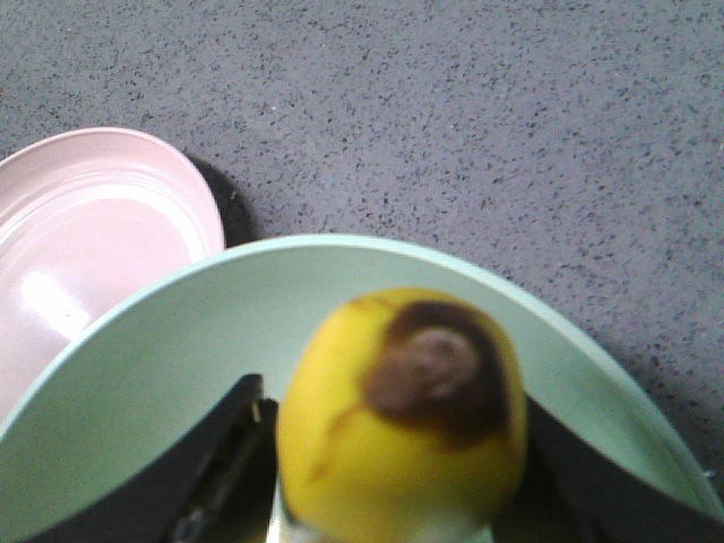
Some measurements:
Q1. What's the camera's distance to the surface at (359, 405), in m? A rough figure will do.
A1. 0.08m

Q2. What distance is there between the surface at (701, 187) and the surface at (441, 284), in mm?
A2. 153mm

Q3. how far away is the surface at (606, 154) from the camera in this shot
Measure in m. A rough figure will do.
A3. 0.25m

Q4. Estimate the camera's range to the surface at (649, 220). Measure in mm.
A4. 236mm

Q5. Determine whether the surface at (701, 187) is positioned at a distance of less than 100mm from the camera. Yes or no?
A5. no

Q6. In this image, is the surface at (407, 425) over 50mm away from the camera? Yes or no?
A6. yes

